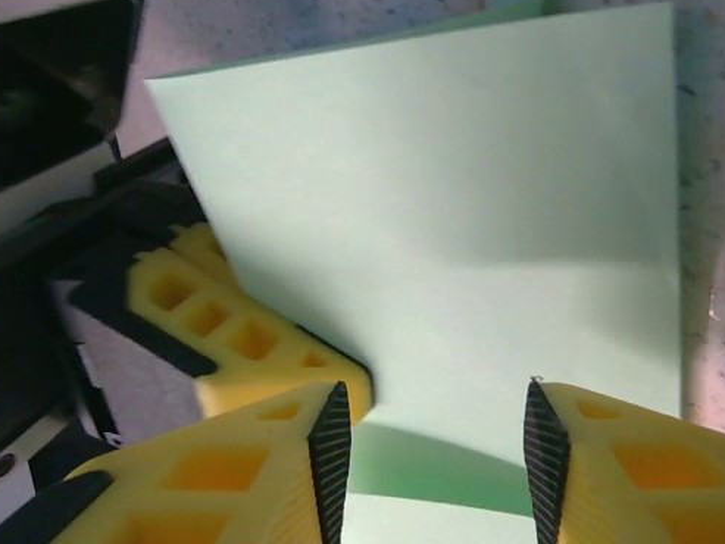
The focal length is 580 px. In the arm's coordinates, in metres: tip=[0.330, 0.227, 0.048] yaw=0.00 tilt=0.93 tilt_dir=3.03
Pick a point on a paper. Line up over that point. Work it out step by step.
Paper: pixel (456, 208)
Where the gripper would land: (560, 344)
Gap right in the picture ≈ -0.017 m
Gap up in the picture ≈ 0.025 m
Picture right, in the arm's axes = (cos(yaw), sin(yaw)) = (cos(0.00), sin(0.00)) = (1.000, 0.000)
Picture up, in the arm's axes = (-sin(yaw), cos(yaw)) = (0.000, 1.000)
Move = gap right · picture right + gap up · picture up = -0.017 · (1.000, 0.000) + 0.025 · (0.000, 1.000) = (-0.017, 0.025) m
Target = tip + move = (0.330, 0.227) + (-0.017, 0.025) = (0.313, 0.252) m
Distance to move = √((-0.017)² + 0.025²) = 0.030 m
Already lined up (within 0.02 m)? 0.030 ≥ 0.02, so no
